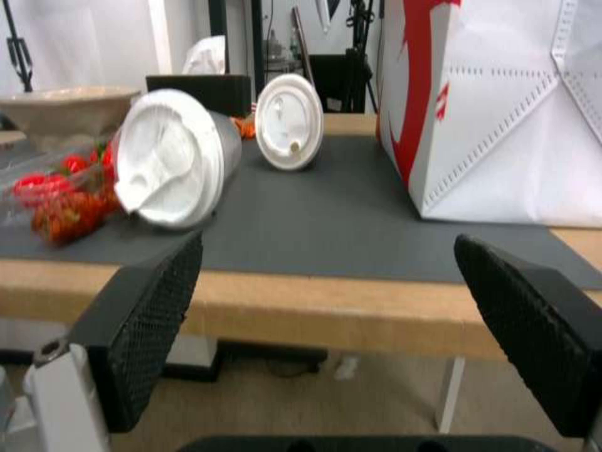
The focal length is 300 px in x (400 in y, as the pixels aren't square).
Prompt: How far should the jaws open to grab the white-lidded cup located at column 289, row 115?
Response: Width-wise, the white-lidded cup located at column 289, row 115 comes in at 8.9 centimetres.

Prompt: Can you measure the white-lidded cup located at column 289, row 115 to the white bowl located at column 55, row 118?
Response: The distance separating the white-lidded cup located at column 289, row 115 and the white bowl located at column 55, row 118 is roughly 37.8 centimetres.

Prompt: Is the white-lidded cup located at column 289, row 115 or is the takeout bag the farther one from the camera?
Response: Checking the white-lidded cup located at column 289, row 115 against the takeout bag, the farther from the camera turns out to be the white-lidded cup.

